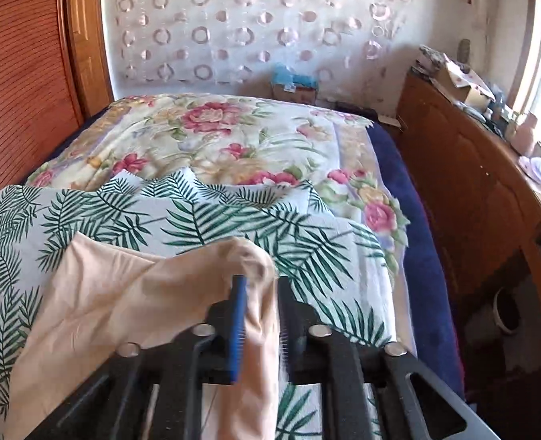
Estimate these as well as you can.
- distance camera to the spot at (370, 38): 127.9cm.
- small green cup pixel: Not visible.
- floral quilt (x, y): (202, 127)
